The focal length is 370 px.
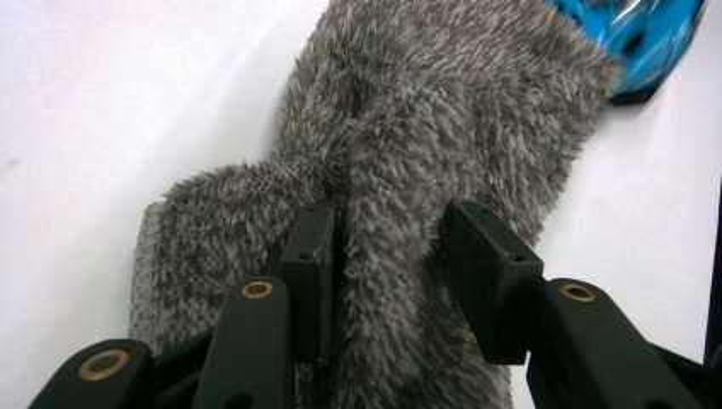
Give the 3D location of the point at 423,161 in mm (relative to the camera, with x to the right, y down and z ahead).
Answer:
(16, -11, 97)

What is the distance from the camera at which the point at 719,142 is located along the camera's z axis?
170 millimetres

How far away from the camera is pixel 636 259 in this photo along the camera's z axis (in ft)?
0.48

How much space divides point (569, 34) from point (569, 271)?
0.09 meters

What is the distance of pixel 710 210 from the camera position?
159mm

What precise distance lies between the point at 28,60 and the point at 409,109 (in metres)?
0.15

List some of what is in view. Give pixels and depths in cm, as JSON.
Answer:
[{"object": "sock", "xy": [426, 109], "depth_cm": 10.1}]

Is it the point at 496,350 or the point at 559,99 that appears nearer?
the point at 496,350

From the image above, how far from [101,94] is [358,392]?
0.457ft

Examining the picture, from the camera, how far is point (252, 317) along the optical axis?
6.0cm

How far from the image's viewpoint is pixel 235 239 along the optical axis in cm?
9.8

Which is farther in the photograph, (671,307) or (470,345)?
(671,307)

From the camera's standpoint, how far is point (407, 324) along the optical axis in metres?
0.09

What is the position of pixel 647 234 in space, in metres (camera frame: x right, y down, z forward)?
(0.119, 0.012, 0.152)

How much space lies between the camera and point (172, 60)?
5.73 inches

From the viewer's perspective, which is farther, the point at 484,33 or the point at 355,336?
the point at 484,33

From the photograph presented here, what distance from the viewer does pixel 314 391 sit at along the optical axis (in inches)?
3.53

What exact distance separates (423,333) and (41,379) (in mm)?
115
